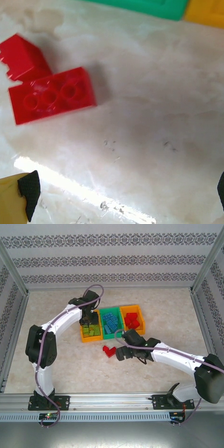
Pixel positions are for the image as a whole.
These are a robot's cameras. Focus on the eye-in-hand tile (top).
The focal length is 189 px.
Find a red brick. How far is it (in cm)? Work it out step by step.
Position in the image: (50, 95)
Edges: (47, 76), (56, 114)
Apparent size = √((56 − 47)² + (114 − 76)²) = 39 px
Actual size ≈ 3.1 cm
Depth = focal length × actual size / apparent size = 189 × 3.1 / 39 = 15.0 cm
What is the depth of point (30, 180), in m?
0.09
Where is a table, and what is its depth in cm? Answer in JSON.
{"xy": [189, 104], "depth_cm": 16.1}
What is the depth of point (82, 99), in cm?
14.9
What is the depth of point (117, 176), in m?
0.16
